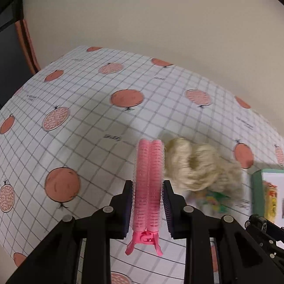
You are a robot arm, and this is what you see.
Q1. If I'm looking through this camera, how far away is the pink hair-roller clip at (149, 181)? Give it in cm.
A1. ~11.4 cm.

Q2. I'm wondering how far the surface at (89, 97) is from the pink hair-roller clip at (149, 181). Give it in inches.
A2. ~10.1 in.

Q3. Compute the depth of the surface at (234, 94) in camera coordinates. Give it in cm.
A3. ~33.2 cm.

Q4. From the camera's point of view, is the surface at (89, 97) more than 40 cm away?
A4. No.

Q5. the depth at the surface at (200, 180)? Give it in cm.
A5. ~16.1 cm.

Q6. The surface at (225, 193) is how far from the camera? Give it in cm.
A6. ~16.8 cm.

